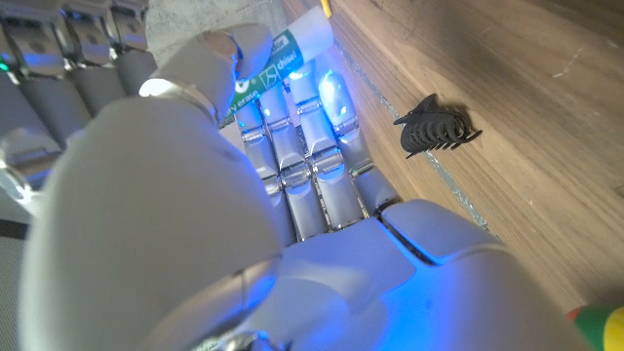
So which is further, the spot at 532,51 or the spot at 123,93? Tell me briefly.
The spot at 532,51, it's more distant.
Are the camera and the green label seen at 280,51 separated by more than 8 centimetres?
yes
Between the spot at 507,224 and the spot at 210,21, what's closest to the camera? Tell me briefly.
Going with the spot at 507,224.
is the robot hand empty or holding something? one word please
holding
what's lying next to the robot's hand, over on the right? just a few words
a black toothed clip
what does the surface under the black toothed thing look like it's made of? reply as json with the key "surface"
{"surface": "wood"}
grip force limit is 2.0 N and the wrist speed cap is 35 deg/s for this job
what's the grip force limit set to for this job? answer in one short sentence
the grip force limit is 2.0 N.
